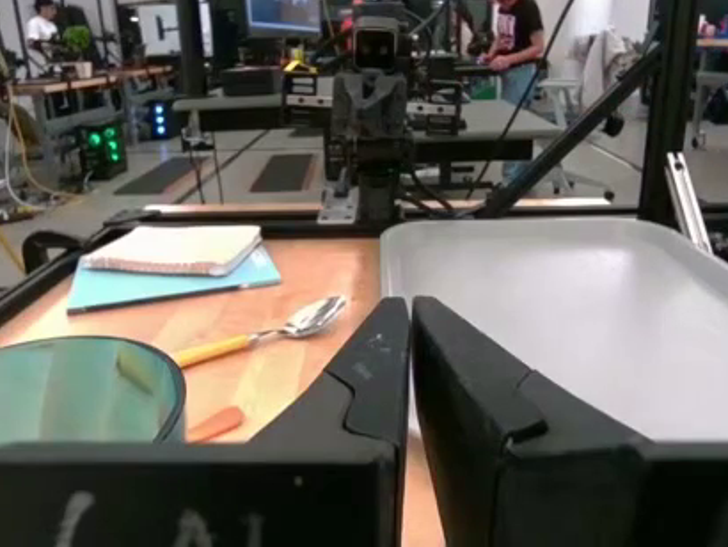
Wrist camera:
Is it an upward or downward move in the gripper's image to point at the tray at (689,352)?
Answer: Down
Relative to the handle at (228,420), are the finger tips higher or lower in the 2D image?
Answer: Higher
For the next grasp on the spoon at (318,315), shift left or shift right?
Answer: Left
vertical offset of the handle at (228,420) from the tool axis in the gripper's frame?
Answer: Down by 205 mm
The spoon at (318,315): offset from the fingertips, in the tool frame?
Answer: Left by 46 mm / down by 195 mm / forward by 374 mm
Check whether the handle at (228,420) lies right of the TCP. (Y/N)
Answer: N
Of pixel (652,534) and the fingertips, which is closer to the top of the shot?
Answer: The fingertips
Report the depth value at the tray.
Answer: 460 mm
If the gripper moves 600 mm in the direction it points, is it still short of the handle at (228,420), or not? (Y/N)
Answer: N
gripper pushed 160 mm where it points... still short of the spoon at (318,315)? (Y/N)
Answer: Y
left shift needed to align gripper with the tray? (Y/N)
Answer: N
